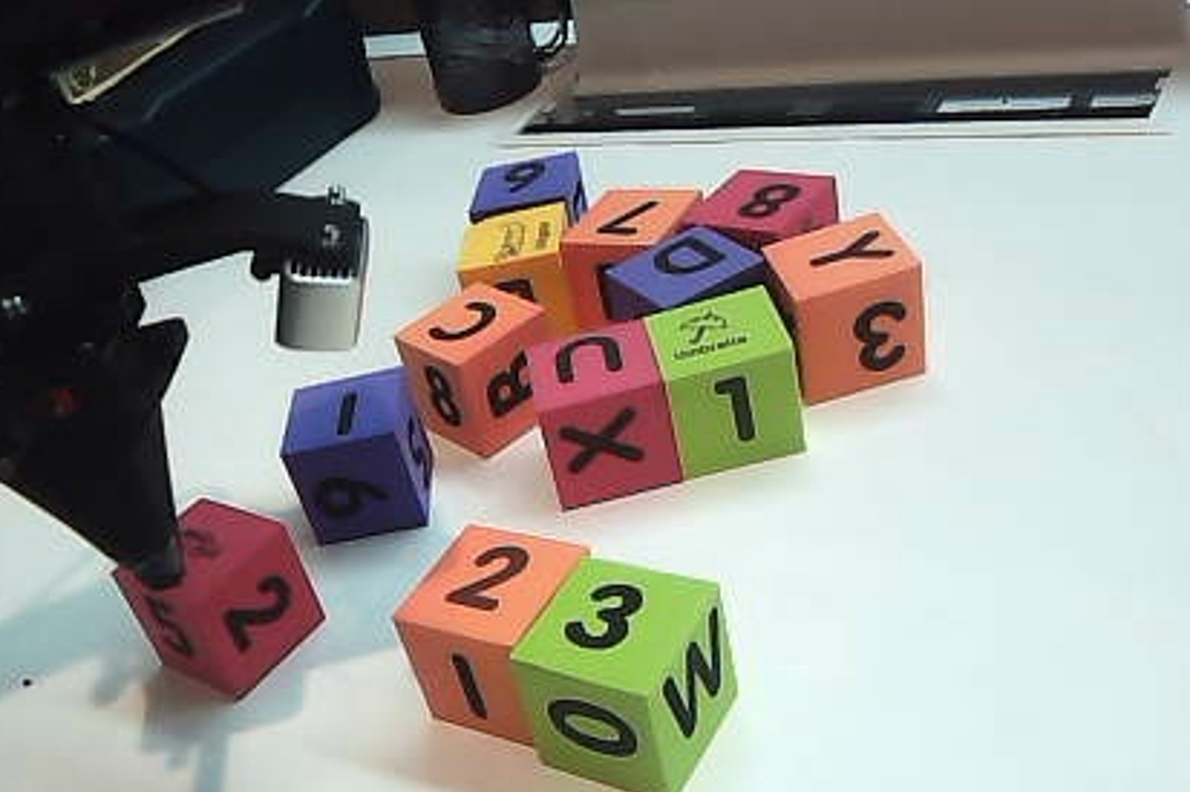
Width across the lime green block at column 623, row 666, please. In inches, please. 2.8 inches
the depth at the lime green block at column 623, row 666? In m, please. 0.389 metres
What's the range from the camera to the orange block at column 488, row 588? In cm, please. 43.3 centimetres
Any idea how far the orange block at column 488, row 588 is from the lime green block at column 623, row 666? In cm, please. 6.3 centimetres
